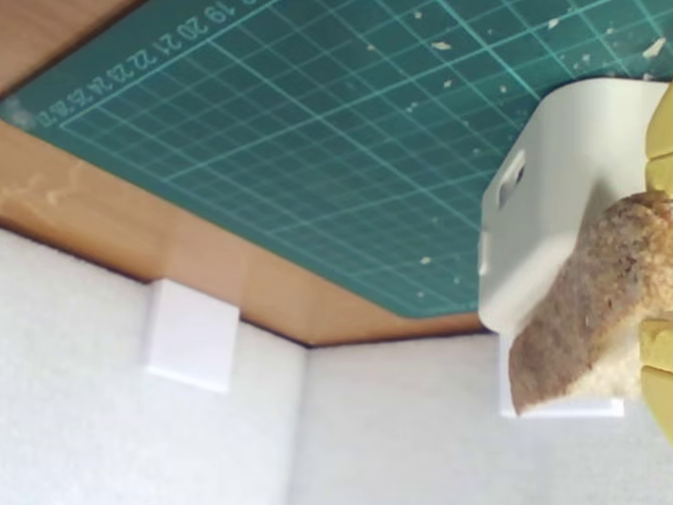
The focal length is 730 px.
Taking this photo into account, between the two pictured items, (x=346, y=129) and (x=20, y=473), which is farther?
(x=20, y=473)

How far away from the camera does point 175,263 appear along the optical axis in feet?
1.460

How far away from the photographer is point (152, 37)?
9.43 inches

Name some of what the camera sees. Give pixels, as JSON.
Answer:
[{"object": "bread", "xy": [663, 269]}]

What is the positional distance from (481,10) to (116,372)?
1.071 ft

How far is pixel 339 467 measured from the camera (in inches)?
20.92

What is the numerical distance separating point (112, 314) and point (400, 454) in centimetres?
21.7

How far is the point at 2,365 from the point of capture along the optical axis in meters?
0.393

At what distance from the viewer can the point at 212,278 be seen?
1.519 ft

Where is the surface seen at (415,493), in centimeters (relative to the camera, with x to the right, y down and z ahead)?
(5.2, 16.0, 48.9)

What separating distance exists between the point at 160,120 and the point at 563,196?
0.501 ft

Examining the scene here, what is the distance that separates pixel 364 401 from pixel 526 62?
0.347 metres

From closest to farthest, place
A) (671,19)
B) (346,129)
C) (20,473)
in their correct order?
(671,19) → (346,129) → (20,473)

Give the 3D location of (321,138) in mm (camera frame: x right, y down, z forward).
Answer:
(-6, -45, 288)

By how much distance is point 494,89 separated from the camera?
25.2 cm

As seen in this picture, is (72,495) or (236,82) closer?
(236,82)

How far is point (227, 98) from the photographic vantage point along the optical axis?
0.269 metres

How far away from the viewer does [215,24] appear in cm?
23.2
